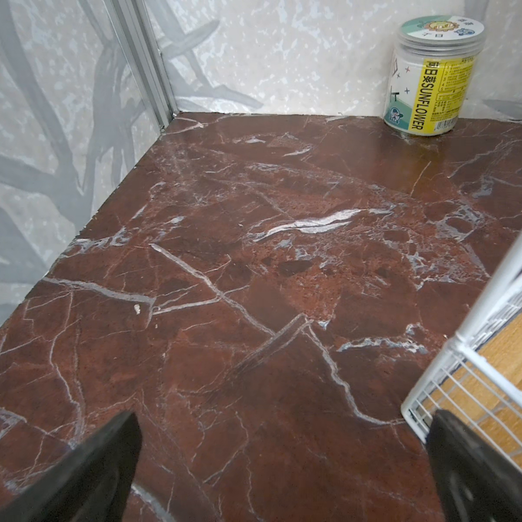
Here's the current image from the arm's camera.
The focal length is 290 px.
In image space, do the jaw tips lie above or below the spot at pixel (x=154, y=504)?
The jaw tips appear above the spot at pixel (x=154, y=504) in the 2D image.
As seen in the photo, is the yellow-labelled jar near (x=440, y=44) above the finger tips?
Yes.
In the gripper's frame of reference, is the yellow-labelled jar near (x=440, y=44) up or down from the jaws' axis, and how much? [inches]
Shift 5.2 in up.
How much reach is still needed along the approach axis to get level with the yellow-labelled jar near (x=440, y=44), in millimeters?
263 mm ahead.
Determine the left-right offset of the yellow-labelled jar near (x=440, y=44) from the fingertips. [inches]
Approximately 5.7 in right.
